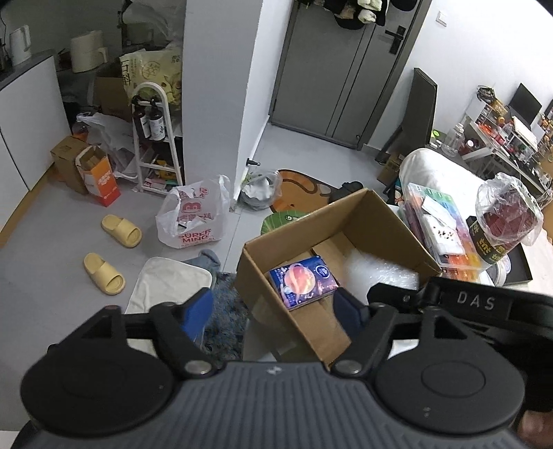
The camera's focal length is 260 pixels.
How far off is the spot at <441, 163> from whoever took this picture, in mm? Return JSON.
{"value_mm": 1149}

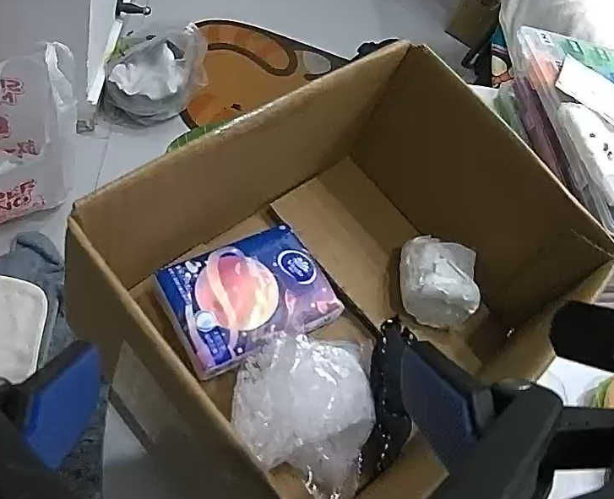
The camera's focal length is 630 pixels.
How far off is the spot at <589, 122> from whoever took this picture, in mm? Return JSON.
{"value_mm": 380}

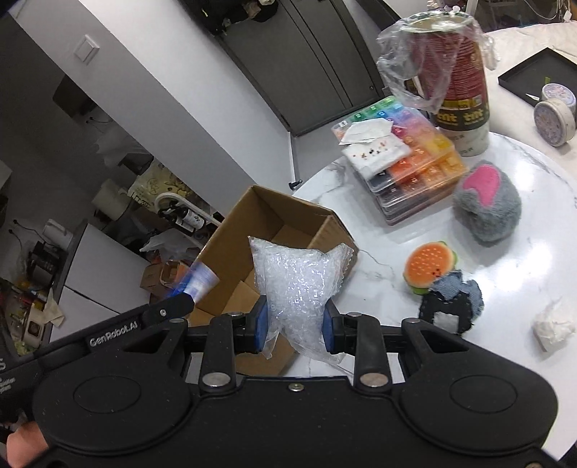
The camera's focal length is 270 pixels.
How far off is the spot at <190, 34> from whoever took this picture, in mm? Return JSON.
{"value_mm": 1003}

